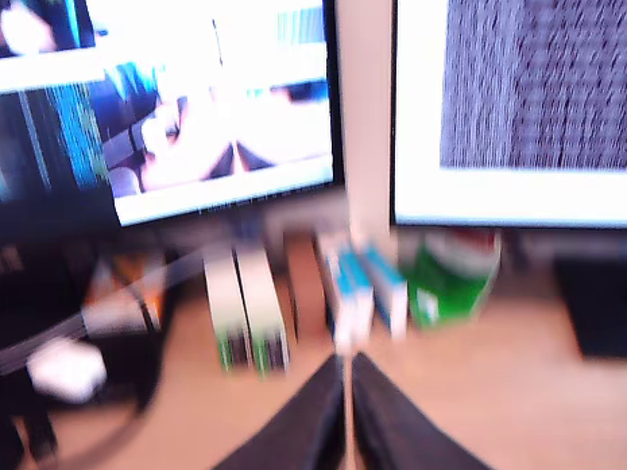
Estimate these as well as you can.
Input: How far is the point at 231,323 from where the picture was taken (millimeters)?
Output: The camera is 567 mm from the point at 231,323.
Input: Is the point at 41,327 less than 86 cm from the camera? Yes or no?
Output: Yes
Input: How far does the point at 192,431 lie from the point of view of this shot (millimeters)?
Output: Close to 521 mm.
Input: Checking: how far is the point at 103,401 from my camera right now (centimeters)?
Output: Approximately 54.6 cm.
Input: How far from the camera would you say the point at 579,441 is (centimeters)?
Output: 48.4 cm or so.
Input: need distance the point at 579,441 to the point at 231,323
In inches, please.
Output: Just about 12.3 in.
